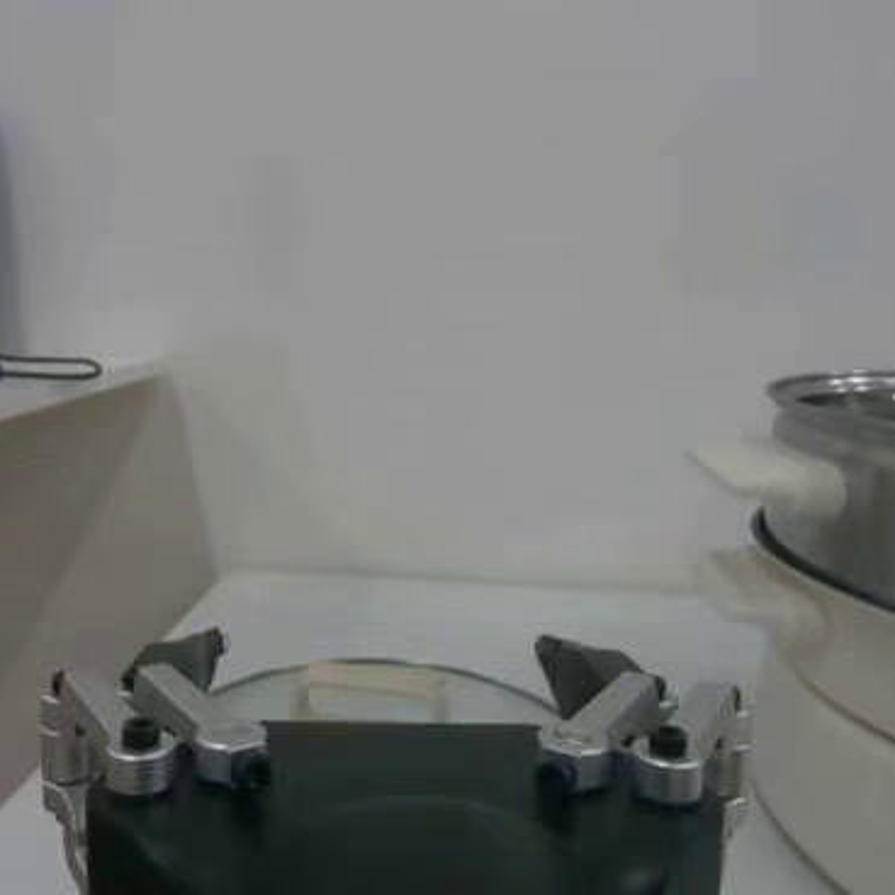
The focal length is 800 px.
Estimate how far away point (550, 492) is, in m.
0.723
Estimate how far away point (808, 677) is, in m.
0.364
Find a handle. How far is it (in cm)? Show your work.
Location: (772, 473)
Opposite edges: (704, 448), (845, 503)
Span in pixels = √((845 - 704)² + (503 - 448)²) = 151 px
Actual span ≈ 6.9 cm
Depth = focal length × actual span / span in pixels = 800 × 6.9 / 151 = 36.6 cm
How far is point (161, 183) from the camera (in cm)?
75.3
